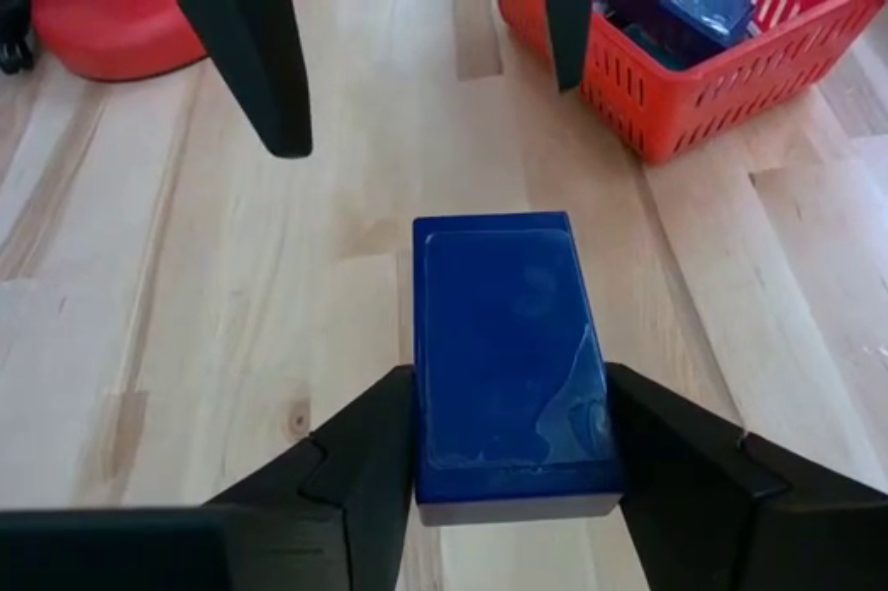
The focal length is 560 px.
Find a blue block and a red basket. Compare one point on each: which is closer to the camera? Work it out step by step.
Blue block: pixel (517, 458), depth: about 9.0 cm
Red basket: pixel (668, 109), depth: about 19.4 cm
Comparison: 9.0 < 19.4
Answer: blue block
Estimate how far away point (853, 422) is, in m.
0.167
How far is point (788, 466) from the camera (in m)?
0.065
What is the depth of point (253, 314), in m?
0.219
